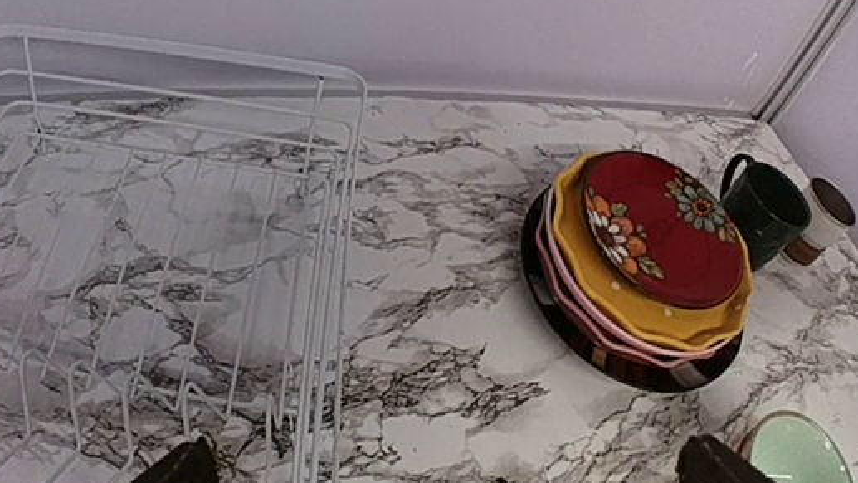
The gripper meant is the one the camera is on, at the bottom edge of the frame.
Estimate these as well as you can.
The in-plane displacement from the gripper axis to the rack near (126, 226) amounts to 243 mm to the left and 95 mm down.
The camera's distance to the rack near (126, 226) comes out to 381 mm.
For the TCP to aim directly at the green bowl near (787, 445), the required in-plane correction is 263 mm to the right and 233 mm down.
